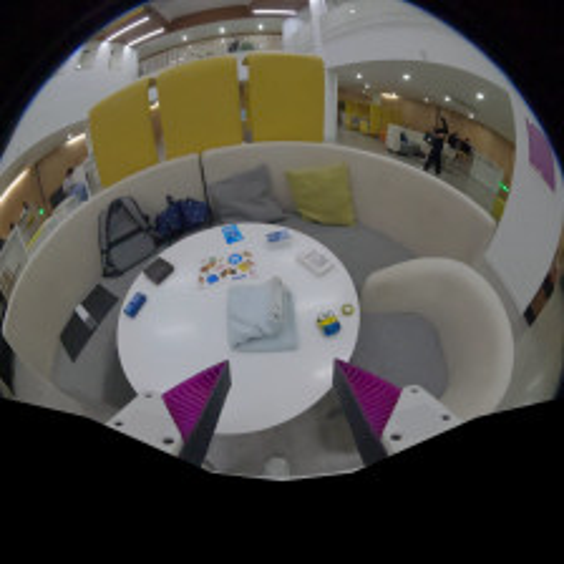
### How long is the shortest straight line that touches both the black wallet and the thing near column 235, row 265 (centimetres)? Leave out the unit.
10.9

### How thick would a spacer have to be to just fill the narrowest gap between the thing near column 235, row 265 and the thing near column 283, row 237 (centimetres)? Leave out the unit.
6.1

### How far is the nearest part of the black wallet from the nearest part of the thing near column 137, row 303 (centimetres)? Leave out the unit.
7.0

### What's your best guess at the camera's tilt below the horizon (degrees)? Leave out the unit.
47

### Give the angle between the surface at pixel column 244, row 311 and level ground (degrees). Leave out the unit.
1

